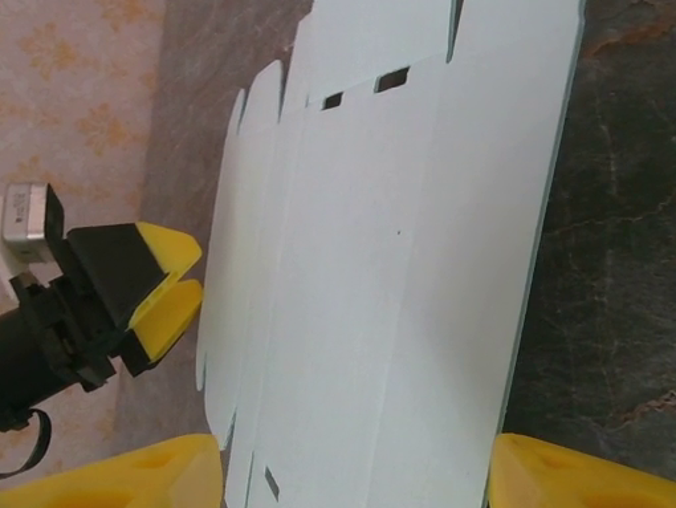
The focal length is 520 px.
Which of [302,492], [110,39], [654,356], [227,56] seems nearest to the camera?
[654,356]

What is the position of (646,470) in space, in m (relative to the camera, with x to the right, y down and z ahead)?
(0.083, 0.058, 0.134)

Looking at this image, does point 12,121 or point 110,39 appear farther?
point 110,39

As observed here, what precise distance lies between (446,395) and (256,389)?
0.145 metres

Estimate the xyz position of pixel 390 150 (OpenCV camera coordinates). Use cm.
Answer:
(1.5, -3.0, 14.9)

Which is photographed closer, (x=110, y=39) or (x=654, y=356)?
(x=654, y=356)

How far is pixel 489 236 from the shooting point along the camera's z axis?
0.106 metres

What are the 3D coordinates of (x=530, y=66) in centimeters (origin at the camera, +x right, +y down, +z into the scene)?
(3.8, -3.6, 10.0)

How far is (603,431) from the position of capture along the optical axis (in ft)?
0.473

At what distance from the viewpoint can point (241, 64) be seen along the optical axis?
374 mm

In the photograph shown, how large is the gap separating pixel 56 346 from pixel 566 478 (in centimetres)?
26.7

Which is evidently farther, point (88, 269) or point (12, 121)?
point (12, 121)

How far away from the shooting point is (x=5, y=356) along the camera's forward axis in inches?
11.24

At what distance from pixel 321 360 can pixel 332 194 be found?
58 millimetres

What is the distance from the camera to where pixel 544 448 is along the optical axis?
0.269ft

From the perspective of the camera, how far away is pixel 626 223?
14.5 centimetres

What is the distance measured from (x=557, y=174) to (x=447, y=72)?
0.061m

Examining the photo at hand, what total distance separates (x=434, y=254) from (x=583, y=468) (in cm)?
6.0

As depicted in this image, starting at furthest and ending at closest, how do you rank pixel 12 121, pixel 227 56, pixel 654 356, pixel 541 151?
pixel 12 121 → pixel 227 56 → pixel 654 356 → pixel 541 151

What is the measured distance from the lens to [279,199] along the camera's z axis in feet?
0.791

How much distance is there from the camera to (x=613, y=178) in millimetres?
149

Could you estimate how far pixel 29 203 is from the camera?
0.325 meters

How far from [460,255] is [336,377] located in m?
0.069
